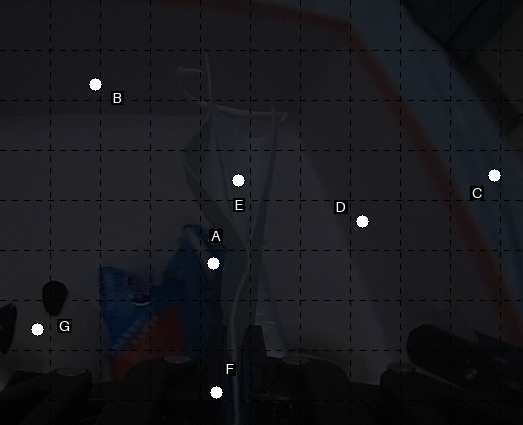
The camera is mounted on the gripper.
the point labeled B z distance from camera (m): 0.325
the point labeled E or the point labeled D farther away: point labeled D
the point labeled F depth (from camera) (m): 0.094
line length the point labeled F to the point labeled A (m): 0.153
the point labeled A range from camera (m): 0.245
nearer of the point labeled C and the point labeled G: point labeled G
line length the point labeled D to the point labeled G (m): 0.245
